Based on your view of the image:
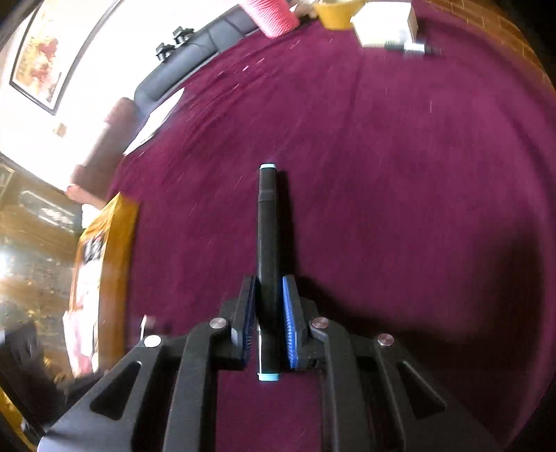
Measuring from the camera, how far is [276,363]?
99 mm

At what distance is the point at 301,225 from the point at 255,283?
0.05 m

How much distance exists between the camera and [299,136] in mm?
171

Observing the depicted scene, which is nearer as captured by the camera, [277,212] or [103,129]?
[277,212]

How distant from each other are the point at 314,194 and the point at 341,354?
0.11 meters

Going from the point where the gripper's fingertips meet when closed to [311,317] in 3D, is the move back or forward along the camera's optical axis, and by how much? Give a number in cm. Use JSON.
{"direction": "back", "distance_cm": 5.0}

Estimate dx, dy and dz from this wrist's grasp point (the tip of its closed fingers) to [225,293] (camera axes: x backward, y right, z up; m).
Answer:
(-0.024, -0.034, -0.012)

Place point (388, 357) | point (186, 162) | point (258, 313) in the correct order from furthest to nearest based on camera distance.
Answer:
point (186, 162) → point (258, 313) → point (388, 357)

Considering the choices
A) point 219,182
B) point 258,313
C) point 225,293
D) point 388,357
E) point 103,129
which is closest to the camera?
point 388,357

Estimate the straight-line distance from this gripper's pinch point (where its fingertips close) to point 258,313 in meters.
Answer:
0.03

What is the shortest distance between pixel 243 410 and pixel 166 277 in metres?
0.15

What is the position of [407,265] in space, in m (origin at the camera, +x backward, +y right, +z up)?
(-0.097, 0.075, -0.020)

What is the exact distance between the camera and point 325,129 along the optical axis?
0.16 meters

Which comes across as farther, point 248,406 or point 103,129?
point 103,129

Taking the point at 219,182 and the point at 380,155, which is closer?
the point at 380,155

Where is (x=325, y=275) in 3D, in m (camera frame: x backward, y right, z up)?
(-0.120, 0.033, -0.028)

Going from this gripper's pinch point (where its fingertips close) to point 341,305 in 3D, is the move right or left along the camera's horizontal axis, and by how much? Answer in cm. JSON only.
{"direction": "right", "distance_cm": 3.9}

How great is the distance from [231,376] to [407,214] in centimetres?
15.7

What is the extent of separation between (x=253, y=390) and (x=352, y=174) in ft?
0.53

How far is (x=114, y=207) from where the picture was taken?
0.851 feet

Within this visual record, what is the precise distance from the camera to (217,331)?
0.07 metres

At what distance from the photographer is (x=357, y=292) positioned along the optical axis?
4.22 inches

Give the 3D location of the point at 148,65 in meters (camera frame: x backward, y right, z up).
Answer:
(-1.108, -0.950, 1.285)

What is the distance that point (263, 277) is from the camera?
0.374 feet

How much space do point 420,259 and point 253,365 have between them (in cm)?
12.2

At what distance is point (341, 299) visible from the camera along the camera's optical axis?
4.34 inches

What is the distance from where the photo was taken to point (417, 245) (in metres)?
0.10
